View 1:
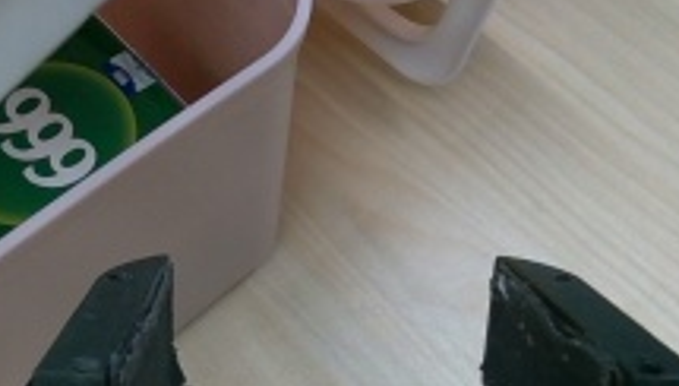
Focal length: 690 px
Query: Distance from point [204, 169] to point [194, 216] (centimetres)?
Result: ~2 cm
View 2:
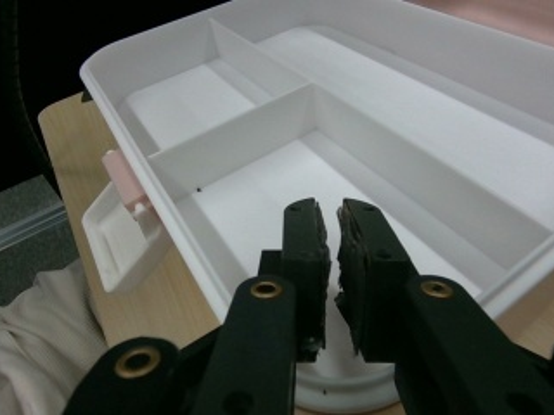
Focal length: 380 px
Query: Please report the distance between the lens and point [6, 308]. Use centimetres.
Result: Close to 34 cm.
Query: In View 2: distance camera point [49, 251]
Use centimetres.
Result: That's 116 cm.
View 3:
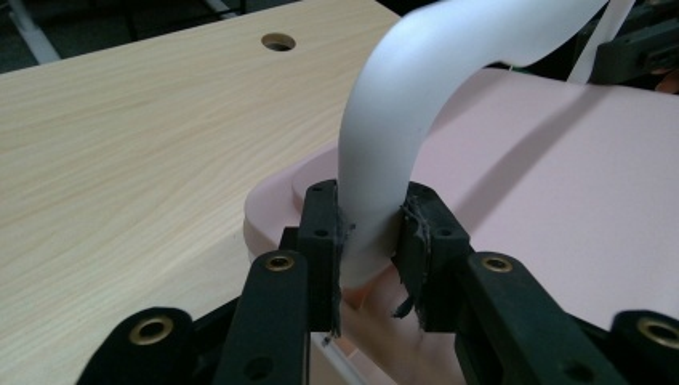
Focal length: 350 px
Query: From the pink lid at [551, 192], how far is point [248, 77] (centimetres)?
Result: 39 cm
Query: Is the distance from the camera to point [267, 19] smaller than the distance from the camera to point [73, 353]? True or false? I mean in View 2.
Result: true
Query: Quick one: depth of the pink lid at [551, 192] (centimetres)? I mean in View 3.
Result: 14 cm.
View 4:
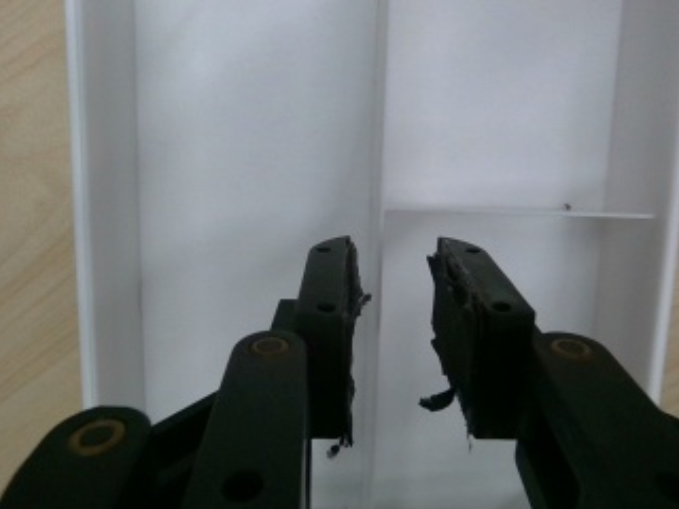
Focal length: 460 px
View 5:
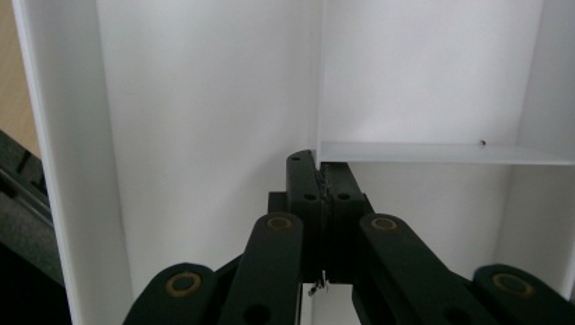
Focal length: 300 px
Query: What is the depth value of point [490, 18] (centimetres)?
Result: I'd say 16 cm.
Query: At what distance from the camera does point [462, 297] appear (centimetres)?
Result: Approximately 5 cm.
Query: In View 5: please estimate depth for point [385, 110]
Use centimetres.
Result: 17 cm from the camera.
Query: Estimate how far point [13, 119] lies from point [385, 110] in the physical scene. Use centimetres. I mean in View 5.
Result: About 37 cm apart.
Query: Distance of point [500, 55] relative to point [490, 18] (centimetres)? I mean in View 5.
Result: The distance is about 2 cm.
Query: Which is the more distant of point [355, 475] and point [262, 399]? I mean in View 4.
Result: Point [355, 475], it's more distant.
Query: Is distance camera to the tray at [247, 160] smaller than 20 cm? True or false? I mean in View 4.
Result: true
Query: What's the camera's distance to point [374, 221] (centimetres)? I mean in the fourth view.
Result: Point [374, 221] sits about 14 cm away.
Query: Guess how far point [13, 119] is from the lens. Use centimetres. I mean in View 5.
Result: 31 cm.
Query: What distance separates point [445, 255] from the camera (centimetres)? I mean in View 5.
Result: It's roughly 19 cm from the lens.
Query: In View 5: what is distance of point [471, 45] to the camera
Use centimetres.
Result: Maybe 16 cm.
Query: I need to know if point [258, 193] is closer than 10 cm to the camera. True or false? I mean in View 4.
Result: false
